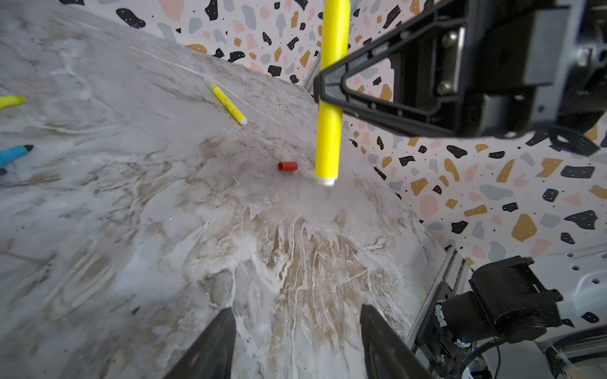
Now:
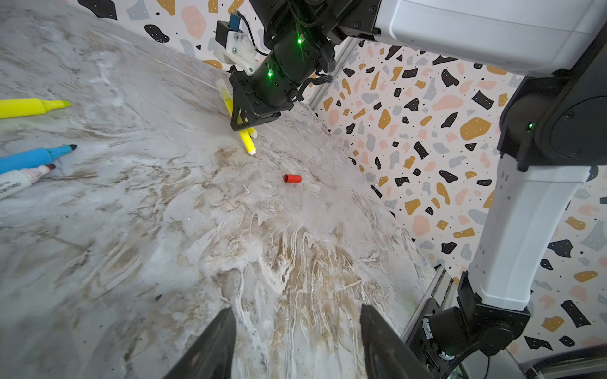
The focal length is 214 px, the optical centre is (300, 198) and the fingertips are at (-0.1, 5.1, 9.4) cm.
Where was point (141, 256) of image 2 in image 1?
[114, 265]
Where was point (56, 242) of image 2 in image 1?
[10, 257]
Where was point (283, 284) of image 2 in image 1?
[281, 282]
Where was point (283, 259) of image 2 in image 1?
[279, 255]
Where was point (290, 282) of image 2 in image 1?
[288, 279]
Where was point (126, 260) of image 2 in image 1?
[96, 271]
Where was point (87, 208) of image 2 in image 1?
[47, 216]
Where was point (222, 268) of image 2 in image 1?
[210, 271]
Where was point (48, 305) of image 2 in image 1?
[2, 332]
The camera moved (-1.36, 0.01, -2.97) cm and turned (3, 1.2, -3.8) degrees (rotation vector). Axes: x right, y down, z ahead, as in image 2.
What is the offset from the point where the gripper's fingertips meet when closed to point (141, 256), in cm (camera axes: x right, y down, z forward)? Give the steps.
In image 1: (114, 265)
Lens distortion: small
With the camera's turn undone = (114, 265) rotated by (-3, -1.2, 3.8) degrees = (98, 266)
Parallax in x = 98 - 141 = -43 px
Pixels from centre = 98 - 300 = -202 px
Depth = (focal length * move right - pixels from centre * move ahead) / parallax = (214 * (-1.36) - (-202) * (-2.97)) / (-43) = (-291.04 - 599.94) / (-43) = -890.98 / (-43) = 20.7 cm
Right of the camera ~ -15.3 cm
Down from the camera ~ 5.1 cm
Offset = (right, down, depth) - fingertips = (-15.3, 5.1, 20.7) - (-0.1, 5.1, 9.4) = (-15.2, 0.0, 11.3) cm
If I closed now, would that point be between the fingertips? no
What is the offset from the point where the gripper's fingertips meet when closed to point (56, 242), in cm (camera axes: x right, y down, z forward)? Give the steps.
In image 1: (10, 257)
Lens distortion: small
With the camera's turn undone = (10, 257) rotated by (-3, -1.2, 3.8) degrees = (-11, 251)
Parallax in x = -11 - 56 = -67 px
Pixels from centre = -11 - 300 = -311 px
Depth = (focal length * move right - pixels from centre * move ahead) / parallax = (214 * (-1.36) - (-311) * (-2.97)) / (-67) = (-291.04 - 923.67) / (-67) = -1214.71 / (-67) = 18.1 cm
Right of the camera ~ -20.7 cm
Down from the camera ~ 3.4 cm
Offset = (right, down, depth) - fingertips = (-20.7, 3.4, 18.1) - (-0.1, 5.1, 9.4) = (-20.6, -1.7, 8.7) cm
If I closed now, would that point be between the fingertips? no
